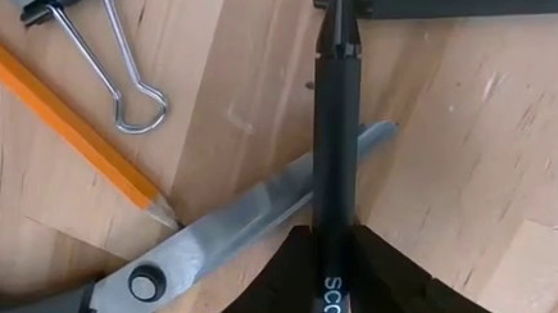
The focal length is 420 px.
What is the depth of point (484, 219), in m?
0.102
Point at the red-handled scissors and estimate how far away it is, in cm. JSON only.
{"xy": [199, 246], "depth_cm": 11.1}
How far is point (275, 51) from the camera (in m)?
0.099
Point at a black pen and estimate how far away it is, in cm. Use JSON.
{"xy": [335, 131], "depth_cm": 9.1}
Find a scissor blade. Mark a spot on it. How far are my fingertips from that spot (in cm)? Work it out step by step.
Where the fingertips would meet: pixel (337, 241), depth ≈ 10.9 cm
Scissor blade: pixel (262, 211), depth ≈ 10.6 cm
Ahead = object depth - fingertip depth = 10.6 - 10.9 = -0.3 cm
Right of the fingertips ≈ -1.9 cm
Down from the fingertips ≈ -0.8 cm
Distance = sqrt(ahead^2 + right^2 + down^2) = sqrt((-0.3)^2 + (-1.9)^2 + (-0.8)^2) = 2.1 cm
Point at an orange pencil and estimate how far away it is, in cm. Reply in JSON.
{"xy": [19, 80], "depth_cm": 10.8}
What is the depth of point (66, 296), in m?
0.120
